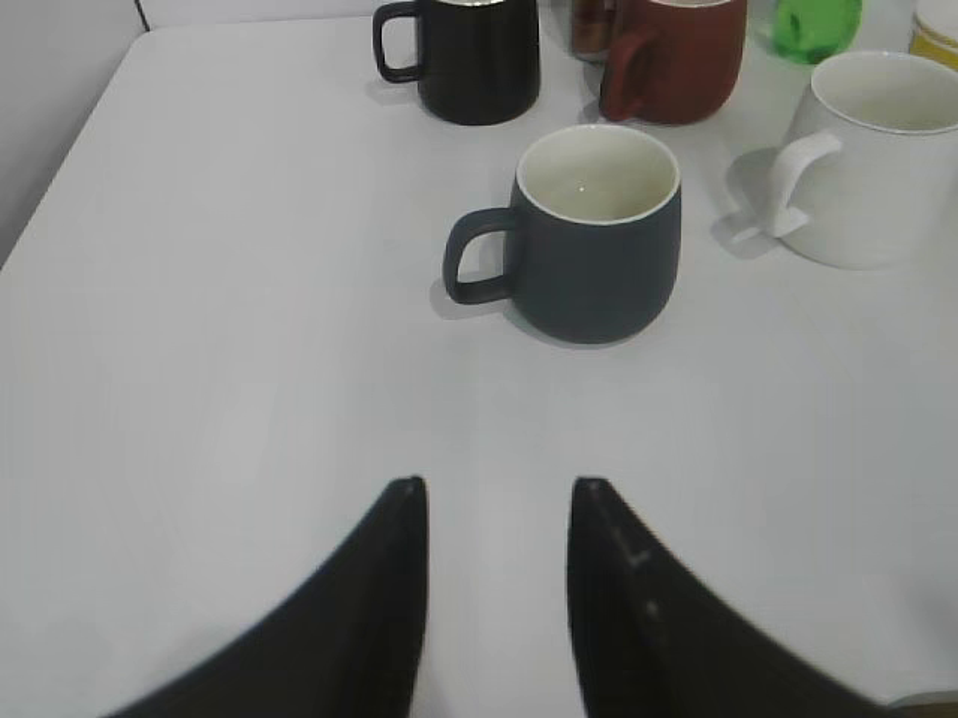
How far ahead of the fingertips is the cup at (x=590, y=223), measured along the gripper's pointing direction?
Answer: About 213 mm
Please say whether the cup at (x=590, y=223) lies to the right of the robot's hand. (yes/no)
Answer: Yes
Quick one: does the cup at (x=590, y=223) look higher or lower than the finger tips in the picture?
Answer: Higher
